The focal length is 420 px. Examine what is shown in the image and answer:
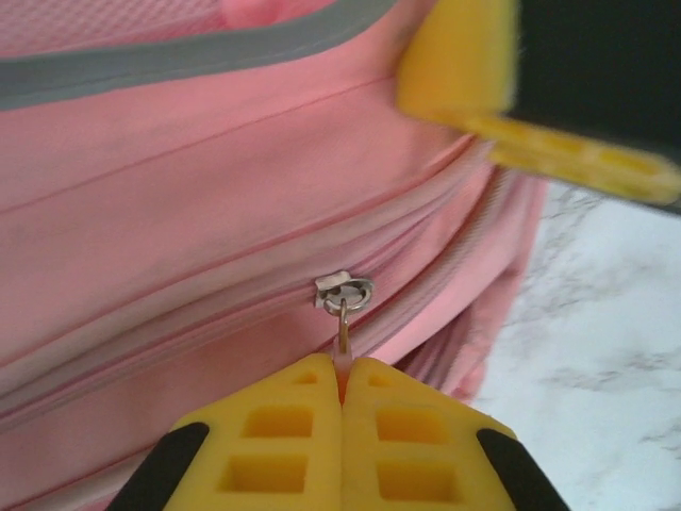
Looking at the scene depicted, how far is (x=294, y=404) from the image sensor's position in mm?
72

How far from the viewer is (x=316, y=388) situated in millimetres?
77

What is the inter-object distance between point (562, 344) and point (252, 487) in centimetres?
21.4

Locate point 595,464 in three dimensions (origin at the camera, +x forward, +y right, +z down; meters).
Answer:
(0.232, 0.145, 0.118)

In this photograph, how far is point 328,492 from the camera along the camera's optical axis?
2.04 inches

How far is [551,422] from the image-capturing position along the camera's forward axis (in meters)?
0.23

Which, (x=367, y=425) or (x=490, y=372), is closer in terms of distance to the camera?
(x=367, y=425)

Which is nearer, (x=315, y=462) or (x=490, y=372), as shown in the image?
(x=315, y=462)

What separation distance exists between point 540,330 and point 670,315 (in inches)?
3.47

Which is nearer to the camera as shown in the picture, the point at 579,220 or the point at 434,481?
the point at 434,481

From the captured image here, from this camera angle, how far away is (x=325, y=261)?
0.357 feet

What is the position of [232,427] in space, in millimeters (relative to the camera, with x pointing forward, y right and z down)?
(65, -16, 27)

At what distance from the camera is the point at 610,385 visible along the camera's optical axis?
0.771 feet

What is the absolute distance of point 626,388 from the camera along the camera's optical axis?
0.24 meters

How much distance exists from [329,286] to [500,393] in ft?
0.51

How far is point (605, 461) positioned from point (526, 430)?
5.7 centimetres

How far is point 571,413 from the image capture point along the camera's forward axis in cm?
22.9

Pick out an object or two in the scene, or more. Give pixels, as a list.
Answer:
- backpack (190, 213)
